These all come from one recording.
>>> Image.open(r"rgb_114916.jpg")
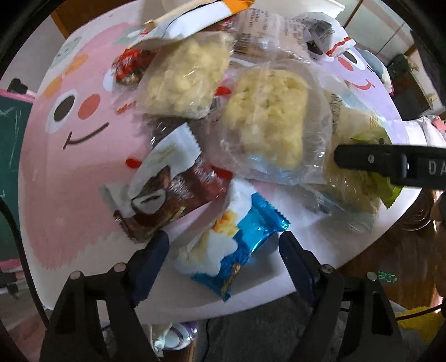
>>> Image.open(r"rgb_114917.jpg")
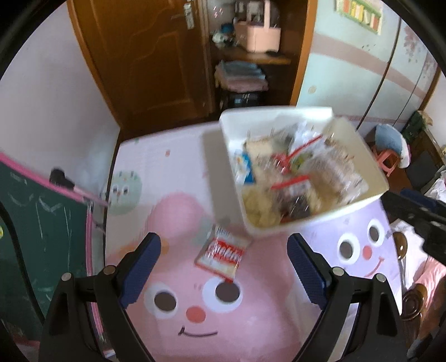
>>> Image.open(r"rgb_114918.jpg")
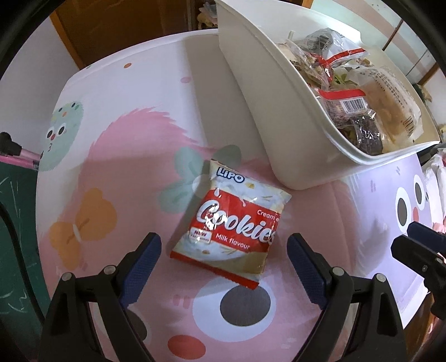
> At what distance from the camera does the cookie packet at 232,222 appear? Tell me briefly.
114 millimeters or so.
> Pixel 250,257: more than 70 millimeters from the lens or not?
Yes
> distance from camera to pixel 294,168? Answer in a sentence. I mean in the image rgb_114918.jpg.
I'd say 99 millimeters.
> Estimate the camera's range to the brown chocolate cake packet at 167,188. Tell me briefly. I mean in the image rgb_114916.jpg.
95 millimeters from the camera.
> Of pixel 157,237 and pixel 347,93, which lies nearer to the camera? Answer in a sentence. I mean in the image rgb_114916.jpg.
The nearer one is pixel 157,237.
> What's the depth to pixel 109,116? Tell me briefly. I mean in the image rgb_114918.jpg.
Around 150 millimeters.
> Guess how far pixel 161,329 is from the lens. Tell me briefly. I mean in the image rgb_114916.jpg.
Around 98 millimeters.
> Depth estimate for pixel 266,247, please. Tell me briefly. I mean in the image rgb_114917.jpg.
About 283 millimeters from the camera.
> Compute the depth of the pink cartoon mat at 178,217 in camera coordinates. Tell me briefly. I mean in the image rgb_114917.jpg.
Around 318 millimeters.
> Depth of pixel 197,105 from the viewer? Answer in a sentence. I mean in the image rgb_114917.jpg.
That's 1302 millimeters.
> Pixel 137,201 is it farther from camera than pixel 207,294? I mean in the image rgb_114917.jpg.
Yes
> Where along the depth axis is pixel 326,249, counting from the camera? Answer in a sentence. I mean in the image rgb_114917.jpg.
Pixel 326,249 sits about 269 millimeters away.
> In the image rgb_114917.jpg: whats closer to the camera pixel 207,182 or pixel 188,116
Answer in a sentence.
Pixel 207,182 is the nearer one.
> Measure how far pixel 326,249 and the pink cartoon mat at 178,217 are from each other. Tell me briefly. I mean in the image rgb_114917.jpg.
Roughly 293 millimeters.
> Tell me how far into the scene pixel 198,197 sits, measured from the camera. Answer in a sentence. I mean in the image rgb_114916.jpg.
I'd estimate 103 millimeters.
